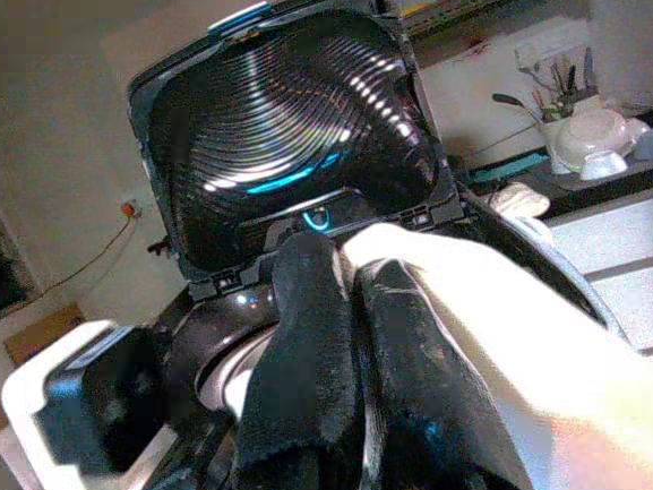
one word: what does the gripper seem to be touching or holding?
lid
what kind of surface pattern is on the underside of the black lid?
It has shiny curved ridges running across it.
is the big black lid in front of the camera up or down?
up, wide open
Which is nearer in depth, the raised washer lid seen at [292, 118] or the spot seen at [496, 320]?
spot seen at [496, 320]
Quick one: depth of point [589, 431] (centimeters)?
8.1
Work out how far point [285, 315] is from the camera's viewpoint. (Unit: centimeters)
7.3
